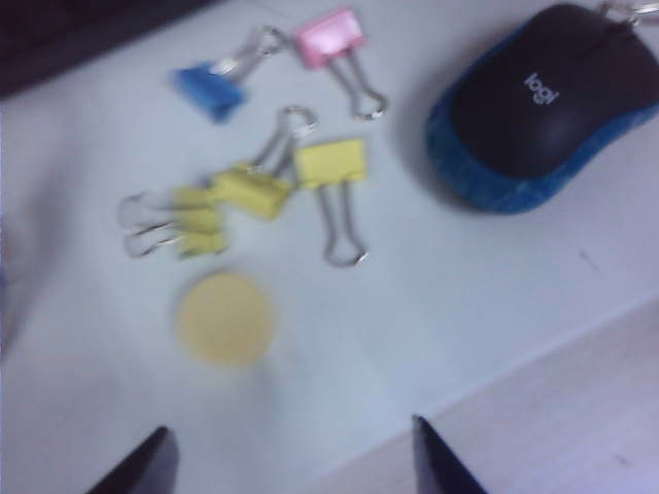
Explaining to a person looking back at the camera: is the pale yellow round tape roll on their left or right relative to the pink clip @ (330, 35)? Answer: Right
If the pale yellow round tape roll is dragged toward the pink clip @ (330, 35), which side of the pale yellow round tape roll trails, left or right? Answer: Left
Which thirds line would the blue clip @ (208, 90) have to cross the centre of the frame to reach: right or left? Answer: Right
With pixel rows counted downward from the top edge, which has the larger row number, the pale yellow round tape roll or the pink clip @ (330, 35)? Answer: The pale yellow round tape roll
